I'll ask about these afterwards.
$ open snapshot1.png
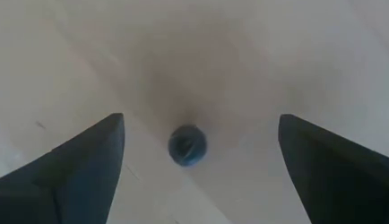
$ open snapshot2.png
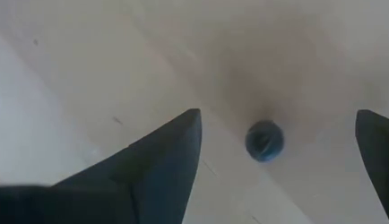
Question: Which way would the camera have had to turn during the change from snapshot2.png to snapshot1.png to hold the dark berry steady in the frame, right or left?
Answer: Left.

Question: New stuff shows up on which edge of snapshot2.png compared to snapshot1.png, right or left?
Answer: Left.

